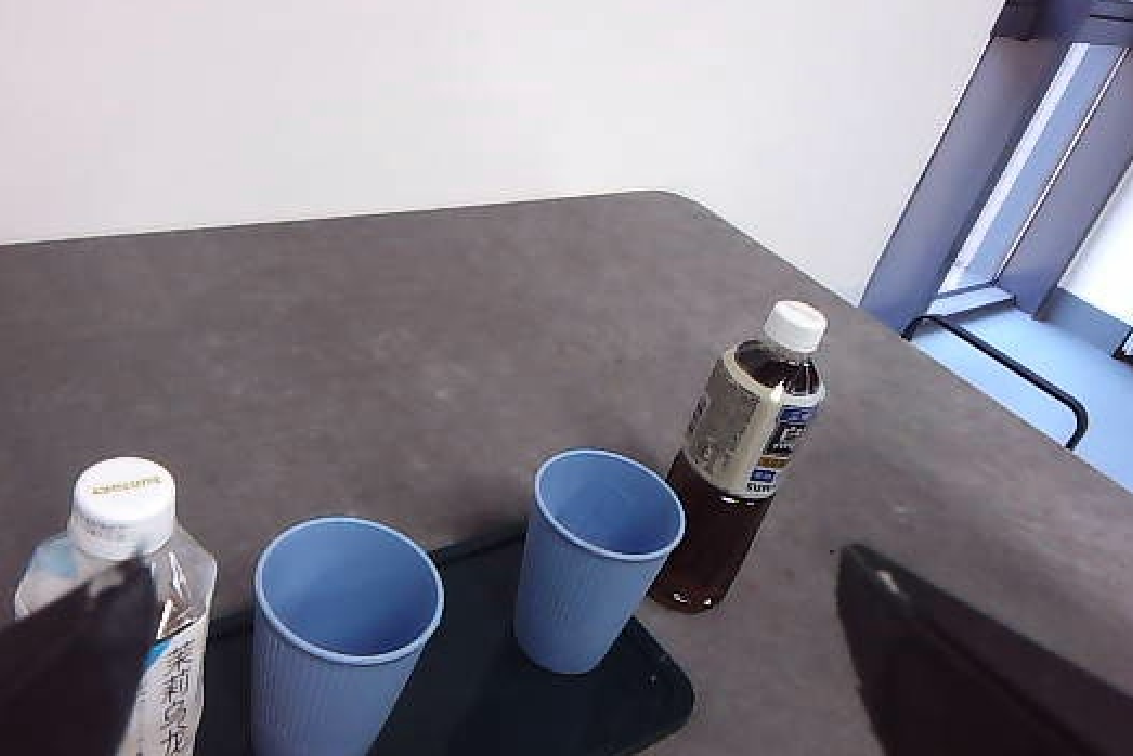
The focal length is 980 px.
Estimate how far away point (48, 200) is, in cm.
78.6
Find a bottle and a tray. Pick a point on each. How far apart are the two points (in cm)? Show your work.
Bottle: pixel (765, 390), depth: about 54.9 cm
Tray: pixel (490, 733), depth: about 51.4 cm
Difference across the image: about 23.4 cm
Depth difference = 54.9 - 51.4 = 3.5 cm
Distance = sqrt(difference across the image^2 + depth difference^2) = sqrt(23.4^2 + 3.5^2) = 23.7 cm
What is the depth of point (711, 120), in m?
1.231
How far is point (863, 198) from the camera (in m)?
1.572
